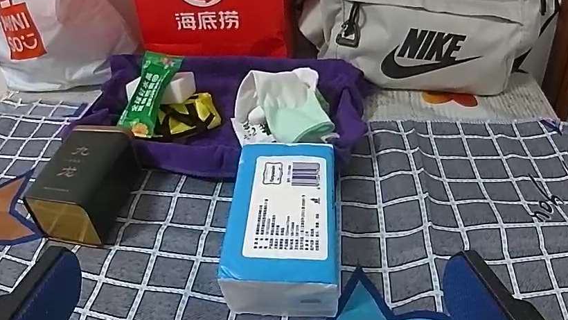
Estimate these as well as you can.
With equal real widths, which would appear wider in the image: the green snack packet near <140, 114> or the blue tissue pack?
the blue tissue pack
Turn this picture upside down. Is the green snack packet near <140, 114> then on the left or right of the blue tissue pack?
right
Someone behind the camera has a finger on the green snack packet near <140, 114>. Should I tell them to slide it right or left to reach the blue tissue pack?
right
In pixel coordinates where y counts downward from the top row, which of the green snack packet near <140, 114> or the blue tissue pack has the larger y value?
the blue tissue pack
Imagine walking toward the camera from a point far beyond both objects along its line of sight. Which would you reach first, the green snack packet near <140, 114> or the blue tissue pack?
the green snack packet
